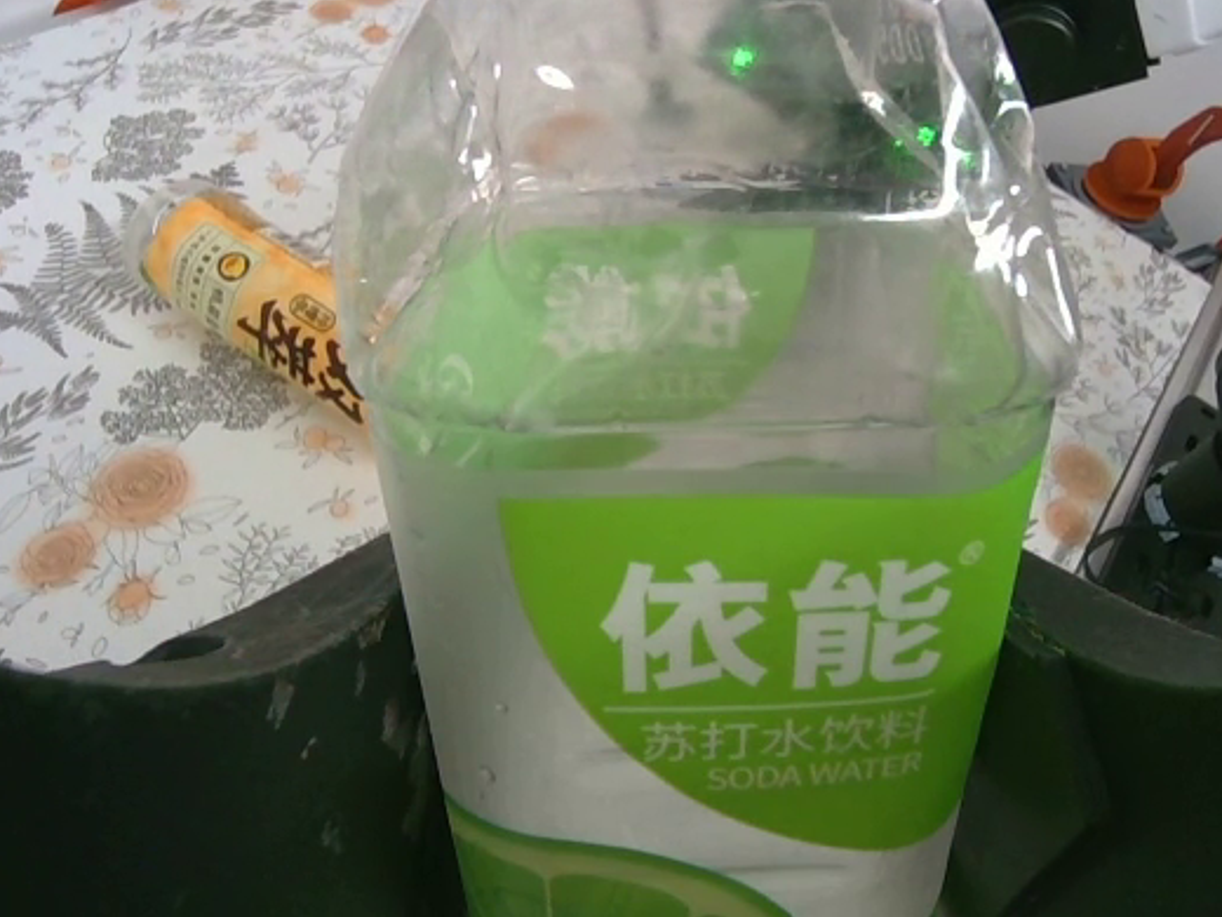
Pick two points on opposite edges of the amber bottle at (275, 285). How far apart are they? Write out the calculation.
Real size ≈ 5.6 cm
Opposite edges: (233, 347), (298, 252)
Apparent size = √((298 − 233)² + (347 − 252)²) = 115 px
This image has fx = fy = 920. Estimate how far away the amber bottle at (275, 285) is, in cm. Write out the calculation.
Depth = focal length × real size / apparent size = 920 × 5.6 / 115 = 44.8 cm
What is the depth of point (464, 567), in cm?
7.0
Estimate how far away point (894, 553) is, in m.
0.068
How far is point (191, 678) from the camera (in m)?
0.060
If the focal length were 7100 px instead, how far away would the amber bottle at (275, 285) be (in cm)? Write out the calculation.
Depth = focal length × real size / apparent size = 7100 × 5.6 / 115 = 345.7 cm
